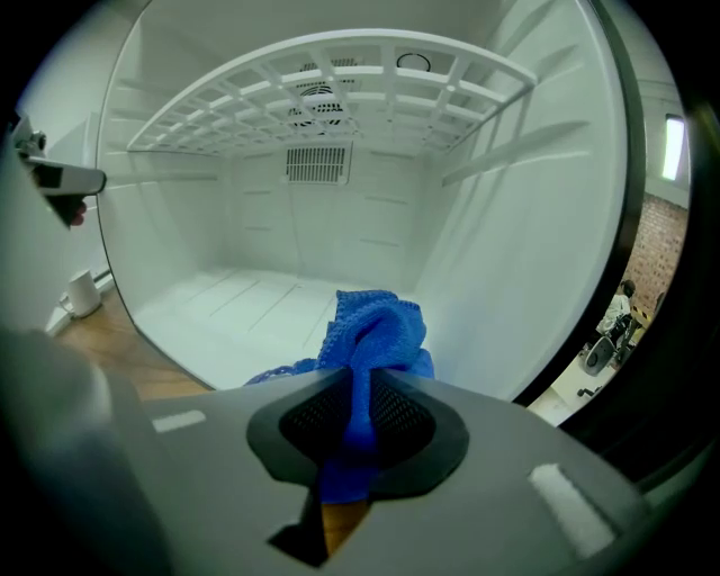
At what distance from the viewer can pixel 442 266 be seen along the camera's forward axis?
15.4 cm

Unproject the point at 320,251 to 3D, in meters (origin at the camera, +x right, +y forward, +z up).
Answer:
(-0.067, 0.259, 0.051)

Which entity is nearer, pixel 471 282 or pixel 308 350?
pixel 471 282

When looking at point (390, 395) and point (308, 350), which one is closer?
point (390, 395)

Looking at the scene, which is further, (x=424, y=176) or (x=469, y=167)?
(x=424, y=176)

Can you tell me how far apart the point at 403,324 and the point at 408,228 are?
0.527 feet

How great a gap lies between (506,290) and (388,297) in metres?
0.07

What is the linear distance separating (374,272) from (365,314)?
0.514 ft

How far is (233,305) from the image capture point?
185 millimetres

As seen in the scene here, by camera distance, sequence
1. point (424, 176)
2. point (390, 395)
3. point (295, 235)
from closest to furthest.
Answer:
point (390, 395) < point (424, 176) < point (295, 235)

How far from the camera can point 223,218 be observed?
24.7 centimetres

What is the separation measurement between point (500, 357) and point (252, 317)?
221 mm

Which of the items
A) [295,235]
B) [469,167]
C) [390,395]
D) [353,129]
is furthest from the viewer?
[295,235]

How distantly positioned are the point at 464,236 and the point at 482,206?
0.091 feet

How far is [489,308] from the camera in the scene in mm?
79

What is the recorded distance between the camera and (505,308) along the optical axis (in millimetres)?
67

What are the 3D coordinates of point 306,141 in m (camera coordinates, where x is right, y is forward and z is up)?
(-0.075, 0.180, 0.190)

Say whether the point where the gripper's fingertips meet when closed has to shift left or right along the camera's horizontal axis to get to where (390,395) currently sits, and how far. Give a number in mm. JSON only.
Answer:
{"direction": "right", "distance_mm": 22}

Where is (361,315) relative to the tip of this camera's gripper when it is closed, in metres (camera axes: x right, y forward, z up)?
(0.006, 0.003, 0.033)

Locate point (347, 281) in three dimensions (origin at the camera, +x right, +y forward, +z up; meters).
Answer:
(-0.026, 0.272, 0.004)

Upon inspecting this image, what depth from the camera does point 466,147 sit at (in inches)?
4.32

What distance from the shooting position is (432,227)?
195 millimetres

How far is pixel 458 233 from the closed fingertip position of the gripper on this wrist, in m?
0.13

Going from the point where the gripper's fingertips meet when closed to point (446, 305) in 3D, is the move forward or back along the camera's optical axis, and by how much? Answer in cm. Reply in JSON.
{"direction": "forward", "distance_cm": 2.8}

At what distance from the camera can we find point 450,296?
129 millimetres

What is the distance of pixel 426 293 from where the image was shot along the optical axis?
0.19 m

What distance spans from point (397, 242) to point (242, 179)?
27.9 centimetres
